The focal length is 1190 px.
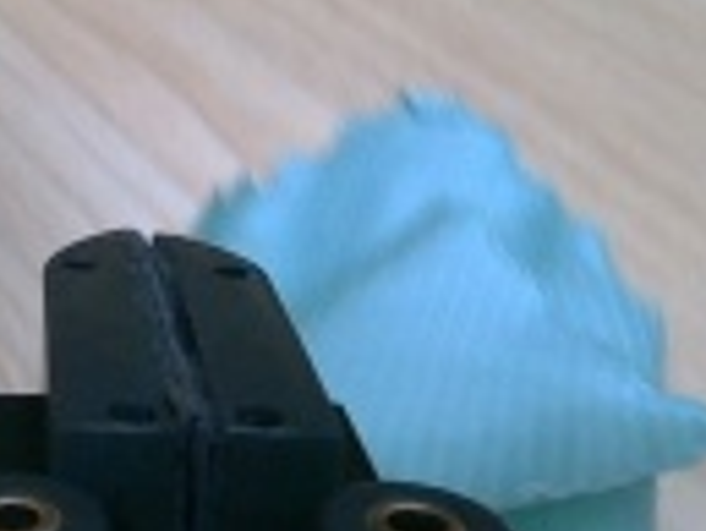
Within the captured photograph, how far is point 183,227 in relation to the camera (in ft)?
0.653

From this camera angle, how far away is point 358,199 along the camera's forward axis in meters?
0.200

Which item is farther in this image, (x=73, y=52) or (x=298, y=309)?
(x=73, y=52)

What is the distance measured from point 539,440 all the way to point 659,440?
0.057 ft

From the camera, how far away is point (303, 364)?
91mm

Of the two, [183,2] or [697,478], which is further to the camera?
[183,2]

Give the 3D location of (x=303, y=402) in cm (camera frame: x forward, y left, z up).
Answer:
(8.5, 0.4, -1.0)

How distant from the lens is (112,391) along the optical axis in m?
0.083

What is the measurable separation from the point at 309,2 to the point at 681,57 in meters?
0.066

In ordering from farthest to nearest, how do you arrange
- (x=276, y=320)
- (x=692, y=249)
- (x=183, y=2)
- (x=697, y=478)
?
1. (x=183, y=2)
2. (x=692, y=249)
3. (x=697, y=478)
4. (x=276, y=320)

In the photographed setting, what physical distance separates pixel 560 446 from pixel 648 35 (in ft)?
0.311

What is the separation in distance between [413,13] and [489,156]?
39 millimetres

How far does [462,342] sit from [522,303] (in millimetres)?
11

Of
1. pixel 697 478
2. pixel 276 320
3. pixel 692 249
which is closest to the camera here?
pixel 276 320

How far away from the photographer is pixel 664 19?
23.7 cm

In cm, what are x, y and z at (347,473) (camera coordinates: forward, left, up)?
(8.6, 0.1, -1.5)

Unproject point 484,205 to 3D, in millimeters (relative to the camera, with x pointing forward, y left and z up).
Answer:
(197, -19, 9)

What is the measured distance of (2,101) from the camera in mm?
209

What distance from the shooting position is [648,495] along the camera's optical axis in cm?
18.1

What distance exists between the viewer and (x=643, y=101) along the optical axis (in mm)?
225

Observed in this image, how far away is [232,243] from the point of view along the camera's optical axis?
0.196 m

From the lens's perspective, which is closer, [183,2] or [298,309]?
[298,309]
